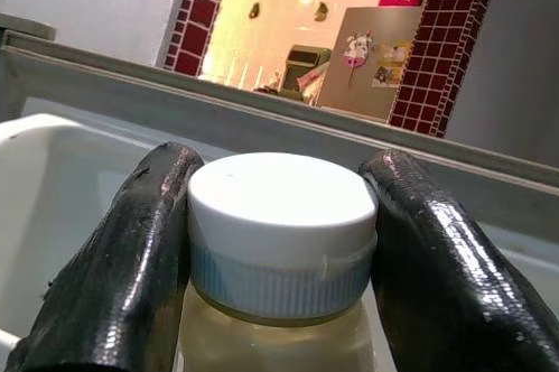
So the gripper opens to 6 cm. Is the white cap located at (281, 223) narrow enough for it?
yes
In the image, is the bottle up or down from the white cap located at (281, 223)?
down
